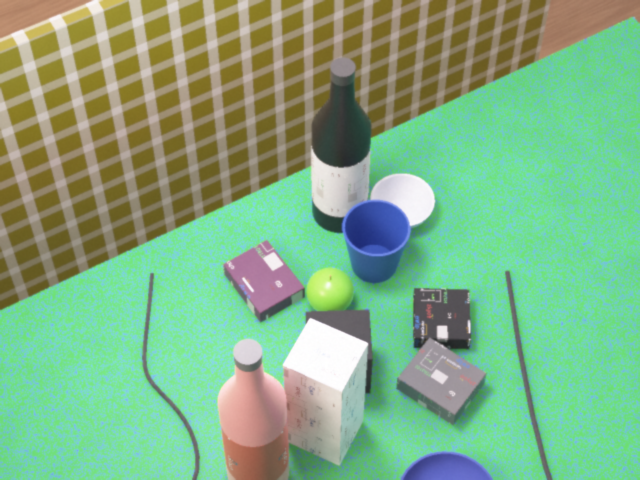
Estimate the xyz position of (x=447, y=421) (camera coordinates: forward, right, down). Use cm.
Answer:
(171.4, 15.9, 22.6)

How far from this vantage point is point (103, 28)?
1.797 metres

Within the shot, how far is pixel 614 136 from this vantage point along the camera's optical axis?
196.3 cm

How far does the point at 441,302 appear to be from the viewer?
1780 millimetres

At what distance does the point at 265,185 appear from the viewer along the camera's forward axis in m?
2.283

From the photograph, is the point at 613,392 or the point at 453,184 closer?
the point at 613,392

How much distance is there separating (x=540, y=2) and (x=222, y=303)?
0.847 metres

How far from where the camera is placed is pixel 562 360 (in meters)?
1.764

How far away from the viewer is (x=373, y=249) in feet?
6.076

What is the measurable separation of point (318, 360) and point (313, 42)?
2.211 feet

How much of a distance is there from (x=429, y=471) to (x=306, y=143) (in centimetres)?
74.7

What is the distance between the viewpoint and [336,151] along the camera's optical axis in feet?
5.636

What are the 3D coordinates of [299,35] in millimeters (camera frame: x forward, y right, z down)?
(2026, -30, -301)

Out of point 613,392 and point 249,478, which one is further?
point 613,392

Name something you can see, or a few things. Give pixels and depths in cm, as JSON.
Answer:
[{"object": "cup", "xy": [375, 236], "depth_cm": 184.3}]

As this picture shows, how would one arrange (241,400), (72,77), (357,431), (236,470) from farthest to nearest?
(72,77), (357,431), (236,470), (241,400)

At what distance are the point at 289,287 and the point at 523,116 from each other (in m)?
0.452

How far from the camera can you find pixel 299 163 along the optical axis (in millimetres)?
2286
